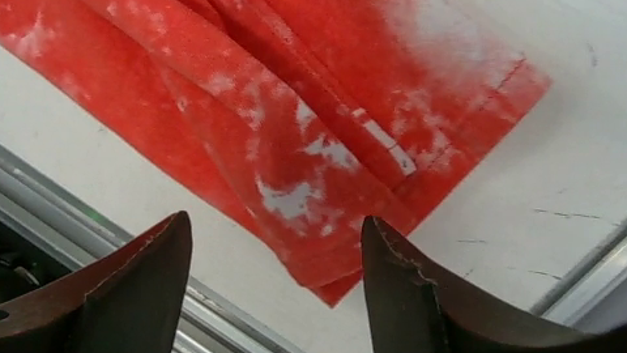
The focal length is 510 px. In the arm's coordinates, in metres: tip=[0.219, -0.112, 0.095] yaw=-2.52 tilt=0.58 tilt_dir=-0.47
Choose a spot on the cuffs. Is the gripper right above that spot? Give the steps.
Cuffs: pixel (401, 151)
Going straight down, the gripper lands at: (312, 177)
Gap right in the image ≈ 0.028 m
Gap up in the image ≈ 0.001 m
Image right, in the arm's axes = (cos(yaw), sin(yaw)) = (cos(-2.52), sin(-2.52)) = (-0.813, -0.582)
Image up, in the arm's axes = (-sin(yaw), cos(yaw)) = (0.582, -0.813)
Move = gap right × image right + gap up × image up = 0.028 × (-0.813, -0.582) + 0.001 × (0.582, -0.813) = (-0.022, -0.017) m
Goal = tip + move = (0.219, -0.112) + (-0.022, -0.017) = (0.197, -0.129) m
Length of the move = √((-0.022)² + (-0.017)²) = 0.028 m
Lined up (within 0.02 m)? 0.028 ≥ 0.02, so no
